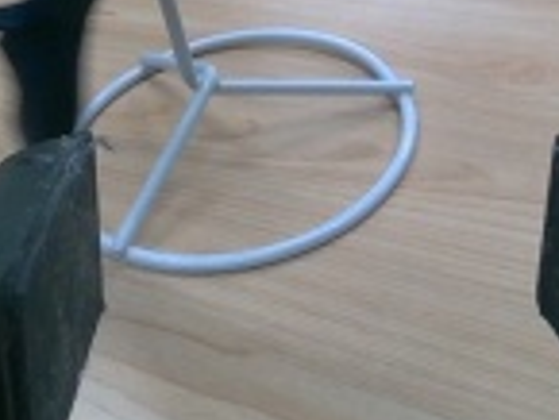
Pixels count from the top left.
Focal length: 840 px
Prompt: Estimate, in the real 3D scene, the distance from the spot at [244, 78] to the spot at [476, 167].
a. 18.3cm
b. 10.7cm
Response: b

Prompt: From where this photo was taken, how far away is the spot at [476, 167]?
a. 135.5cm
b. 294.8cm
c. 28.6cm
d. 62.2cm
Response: c

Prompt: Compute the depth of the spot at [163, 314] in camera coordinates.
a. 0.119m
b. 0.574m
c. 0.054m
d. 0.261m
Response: d

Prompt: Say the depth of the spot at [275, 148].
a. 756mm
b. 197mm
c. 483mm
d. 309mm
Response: d

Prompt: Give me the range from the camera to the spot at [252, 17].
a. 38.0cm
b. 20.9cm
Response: a

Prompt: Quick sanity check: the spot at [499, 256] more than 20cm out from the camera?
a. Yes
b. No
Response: a

